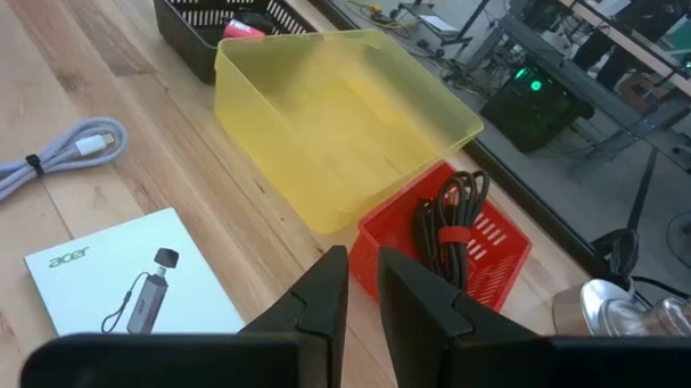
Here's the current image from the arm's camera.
Which horizontal direction in the frame leads the red basket at (500, 245) to the yellow bin at (343, 118)?
Answer:
Left
is the yellow bin at (343, 118) down or up from the red basket at (500, 245) in the frame
Answer:
Up
Advancing 6.4 inches: do the gripper fingertips pass the red basket at (500, 245)? Reply YES or NO.
Answer:
NO
